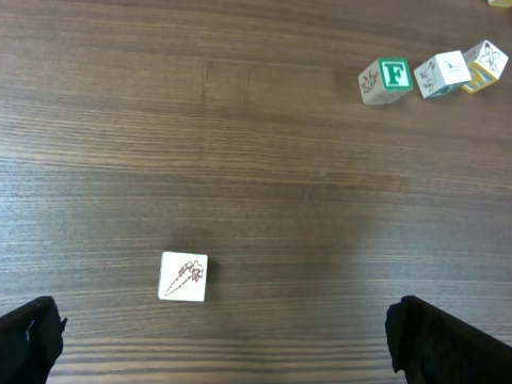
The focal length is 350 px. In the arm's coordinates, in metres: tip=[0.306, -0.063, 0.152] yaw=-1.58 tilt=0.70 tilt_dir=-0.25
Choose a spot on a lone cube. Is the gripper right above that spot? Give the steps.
Lone cube: pixel (184, 276)
Where the gripper would land: (186, 288)
Gap right in the image ~ -0.002 m
Gap up in the image ~ 0.007 m
Image right, in the arm's axes = (cos(yaw), sin(yaw)) = (cos(-1.58), sin(-1.58)) = (-0.009, -1.000)
Image up, in the arm's axes = (-sin(yaw), cos(yaw)) = (1.000, -0.009)
Move = gap right * image right + gap up * image up = -0.002 * (-0.009, -1.000) + 0.007 * (1.000, -0.009) = (0.007, 0.002) m
Target = tip + move = (0.306, -0.063) + (0.007, 0.002) = (0.313, -0.061) m
Distance to move = sqrt(0.007**2 + 0.002**2) = 0.007 m
Lined up (within 0.02 m)? 0.007 < 0.02, so yes
